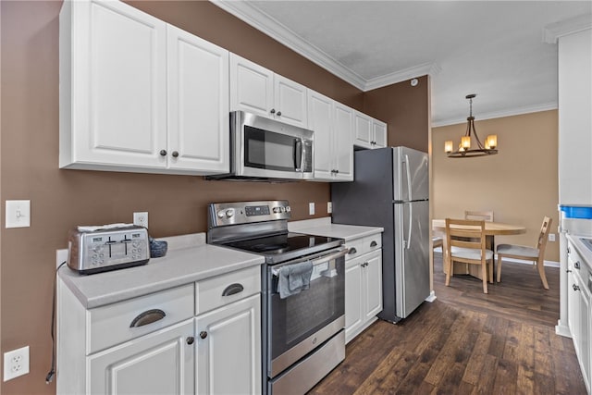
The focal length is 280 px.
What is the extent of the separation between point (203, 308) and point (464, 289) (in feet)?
11.7

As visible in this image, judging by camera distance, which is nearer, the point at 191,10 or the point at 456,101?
the point at 191,10

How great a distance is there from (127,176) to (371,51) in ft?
8.50

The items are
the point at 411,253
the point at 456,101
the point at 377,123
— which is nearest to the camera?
the point at 411,253

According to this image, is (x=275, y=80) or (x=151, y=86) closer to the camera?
(x=151, y=86)

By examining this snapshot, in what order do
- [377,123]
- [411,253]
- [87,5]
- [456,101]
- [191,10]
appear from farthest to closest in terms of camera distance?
[456,101] > [377,123] > [411,253] > [191,10] > [87,5]

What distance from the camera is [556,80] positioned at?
3703 mm

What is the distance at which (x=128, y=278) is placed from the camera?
1.16 metres

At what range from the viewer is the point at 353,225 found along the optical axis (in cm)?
297

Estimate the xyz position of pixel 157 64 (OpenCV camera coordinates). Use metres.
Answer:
(-0.72, -0.69, 1.48)

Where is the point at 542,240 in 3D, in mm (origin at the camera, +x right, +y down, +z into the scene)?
(3158, 545, 3648)

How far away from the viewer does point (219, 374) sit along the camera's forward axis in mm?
1347

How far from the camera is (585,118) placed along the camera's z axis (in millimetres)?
2453

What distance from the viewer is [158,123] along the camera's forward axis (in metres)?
1.48

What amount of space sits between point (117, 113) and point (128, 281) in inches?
30.6

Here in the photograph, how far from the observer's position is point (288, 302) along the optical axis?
5.38 ft

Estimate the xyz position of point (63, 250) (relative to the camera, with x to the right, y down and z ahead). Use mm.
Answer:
(-1161, 263, 1422)

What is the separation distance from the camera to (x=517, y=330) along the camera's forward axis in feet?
8.43

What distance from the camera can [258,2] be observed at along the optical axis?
7.29 feet

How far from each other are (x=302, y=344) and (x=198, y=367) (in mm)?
694

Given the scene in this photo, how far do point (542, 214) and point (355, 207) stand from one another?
3.86m

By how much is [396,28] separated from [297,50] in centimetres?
93

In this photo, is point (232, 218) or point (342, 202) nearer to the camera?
point (232, 218)
